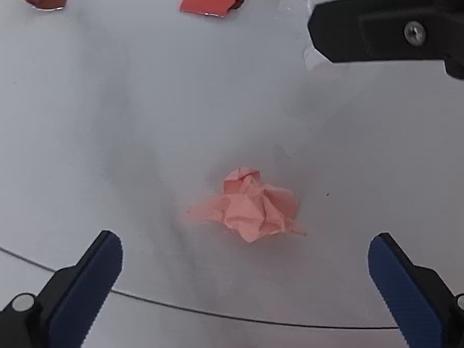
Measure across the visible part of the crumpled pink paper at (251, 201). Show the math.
Actual size ≈ 3.7 cm
Edges: (238, 235), (261, 179)
Size in pixels = √((261 − 238)² + (235 − 179)²) = 61 px
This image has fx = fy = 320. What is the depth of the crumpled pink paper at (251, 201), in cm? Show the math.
Depth = focal length × actual size ÷ size in pixels = 320 × 3.7 ÷ 61 = 19.4 cm
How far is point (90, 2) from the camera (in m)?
0.226
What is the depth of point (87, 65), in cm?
20.6
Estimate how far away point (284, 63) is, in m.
0.252
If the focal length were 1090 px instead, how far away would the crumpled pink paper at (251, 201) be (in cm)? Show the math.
Depth = focal length × actual size ÷ size in pixels = 1090 × 3.7 ÷ 61 = 66.1 cm
